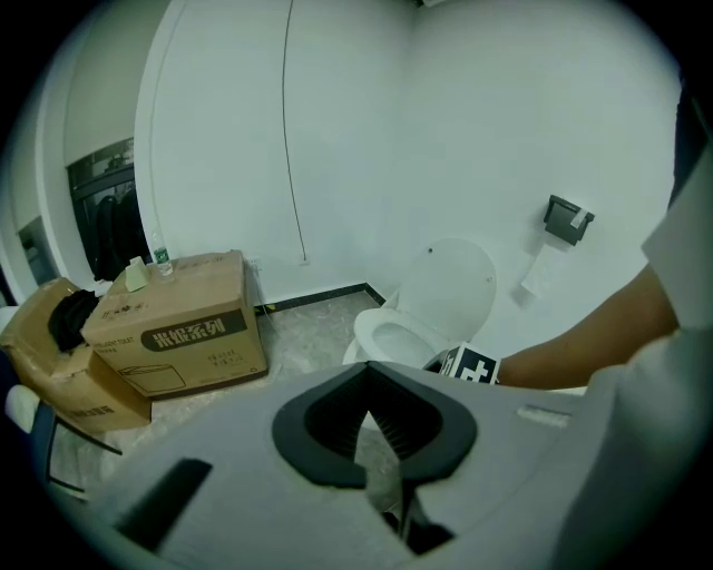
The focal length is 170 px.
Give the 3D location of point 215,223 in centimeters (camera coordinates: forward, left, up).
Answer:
(71.6, 79.0, 32.7)

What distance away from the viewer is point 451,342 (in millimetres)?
636

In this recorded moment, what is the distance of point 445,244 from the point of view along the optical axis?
59.9 cm

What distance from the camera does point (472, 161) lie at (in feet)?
2.04

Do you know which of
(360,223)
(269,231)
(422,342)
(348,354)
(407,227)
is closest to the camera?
(348,354)

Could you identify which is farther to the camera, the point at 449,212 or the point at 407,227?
the point at 407,227

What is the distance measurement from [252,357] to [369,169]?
1.29 metres

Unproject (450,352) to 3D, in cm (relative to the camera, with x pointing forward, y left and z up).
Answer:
(23.7, -14.1, -10.9)

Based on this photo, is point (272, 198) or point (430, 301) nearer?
point (430, 301)

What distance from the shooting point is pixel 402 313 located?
73.3 cm

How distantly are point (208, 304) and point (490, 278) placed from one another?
0.97 meters

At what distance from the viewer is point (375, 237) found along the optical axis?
53.24 inches

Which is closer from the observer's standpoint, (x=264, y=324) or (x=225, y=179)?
(x=225, y=179)

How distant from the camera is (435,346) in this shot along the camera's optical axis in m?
0.61

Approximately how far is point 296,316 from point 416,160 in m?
1.34

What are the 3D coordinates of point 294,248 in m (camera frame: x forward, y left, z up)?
(1.057, 0.439, 0.229)

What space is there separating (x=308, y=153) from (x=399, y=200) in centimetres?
65.0

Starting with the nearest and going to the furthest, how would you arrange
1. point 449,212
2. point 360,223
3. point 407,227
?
1. point 449,212
2. point 407,227
3. point 360,223

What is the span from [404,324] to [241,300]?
2.083 feet

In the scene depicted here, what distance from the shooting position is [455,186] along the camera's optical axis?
2.421 feet

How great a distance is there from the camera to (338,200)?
1024 mm

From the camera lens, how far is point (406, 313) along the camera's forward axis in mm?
736

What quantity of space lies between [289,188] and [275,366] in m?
1.02
